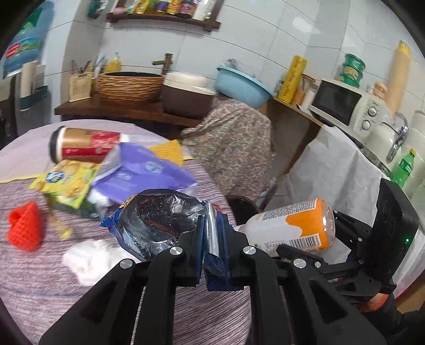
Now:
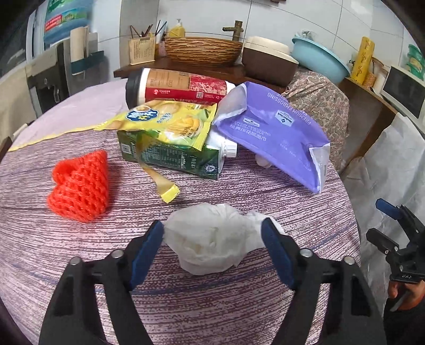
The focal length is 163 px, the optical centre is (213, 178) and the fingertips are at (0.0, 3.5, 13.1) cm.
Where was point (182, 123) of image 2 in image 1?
[74, 185]
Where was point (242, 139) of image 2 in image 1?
[111, 194]
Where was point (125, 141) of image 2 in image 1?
[46, 196]
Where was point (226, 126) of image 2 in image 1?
[101, 184]
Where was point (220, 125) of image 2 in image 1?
[96, 184]
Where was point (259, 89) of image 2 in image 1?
[132, 147]
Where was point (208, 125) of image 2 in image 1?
[87, 186]
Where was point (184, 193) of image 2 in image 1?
[82, 232]
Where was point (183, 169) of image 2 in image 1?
[81, 215]
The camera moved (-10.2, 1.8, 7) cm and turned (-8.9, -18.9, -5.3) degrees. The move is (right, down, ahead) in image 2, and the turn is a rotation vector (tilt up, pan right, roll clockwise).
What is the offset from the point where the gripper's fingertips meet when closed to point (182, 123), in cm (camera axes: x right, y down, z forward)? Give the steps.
In image 1: (74, 185)
Lens distortion: too large to triangulate
Estimated depth: about 15.5 cm
Right of the camera: about -3.1 cm
Down from the camera: about -5.5 cm
Offset = (right, down, depth) - fingertips = (-3.1, -5.5, 15.5) - (0.0, 3.5, 13.1) = (-3.1, -9.0, 2.4) cm
Would the fingertips close on that exact spot? no
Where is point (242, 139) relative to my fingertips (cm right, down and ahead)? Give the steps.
In image 1: (111, 194)
Lens distortion: too large to triangulate
Estimated depth: about 16.0 cm
Right of the camera: about 3.0 cm
Down from the camera: about -3.9 cm
Offset = (right, down, depth) - fingertips = (3.0, -3.9, 16.0) - (0.0, 3.5, 13.1) = (3.0, -7.4, 2.9) cm
Would the fingertips close on that exact spot? no
